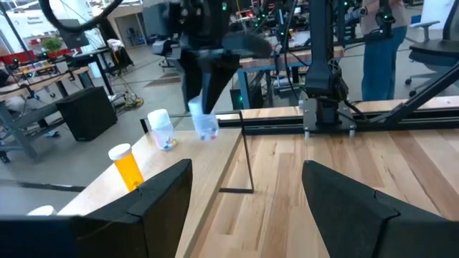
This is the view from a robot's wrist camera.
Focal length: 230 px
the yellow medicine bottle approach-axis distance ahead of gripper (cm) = 15.2
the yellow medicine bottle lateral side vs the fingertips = left
